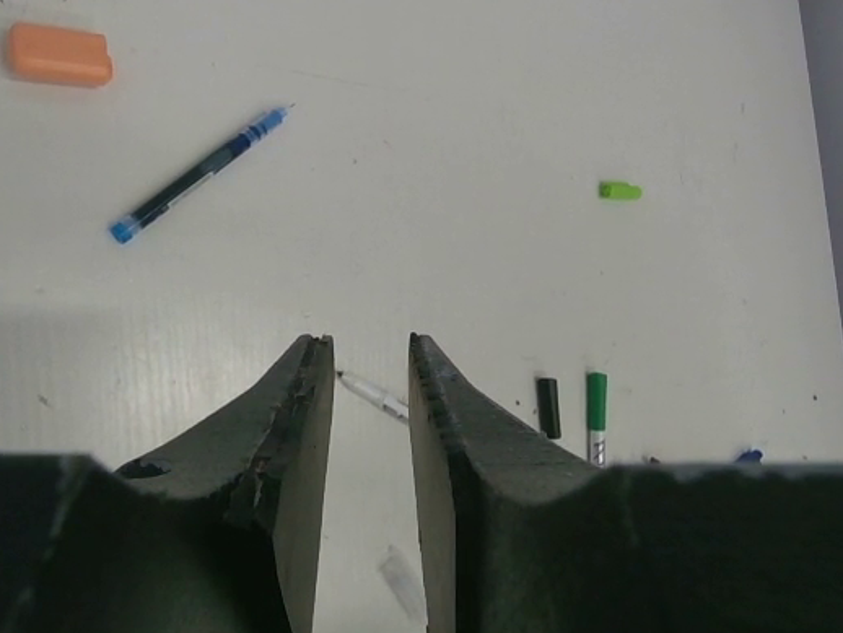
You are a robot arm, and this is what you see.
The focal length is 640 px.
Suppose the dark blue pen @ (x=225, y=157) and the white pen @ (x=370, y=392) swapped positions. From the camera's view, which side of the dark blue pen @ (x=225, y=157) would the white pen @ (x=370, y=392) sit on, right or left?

left

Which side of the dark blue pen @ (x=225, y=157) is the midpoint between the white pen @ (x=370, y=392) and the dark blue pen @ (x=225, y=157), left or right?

right

